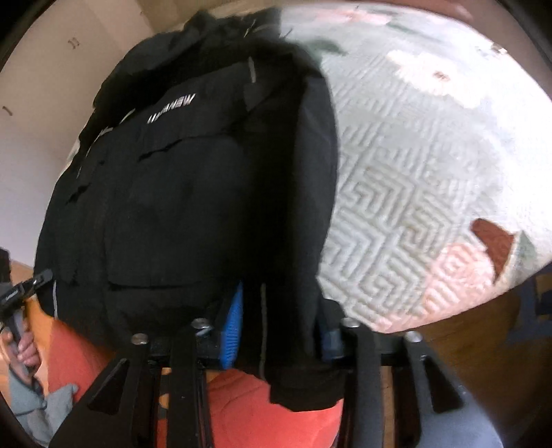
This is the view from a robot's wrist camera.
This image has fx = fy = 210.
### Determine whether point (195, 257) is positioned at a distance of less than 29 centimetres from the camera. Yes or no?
yes

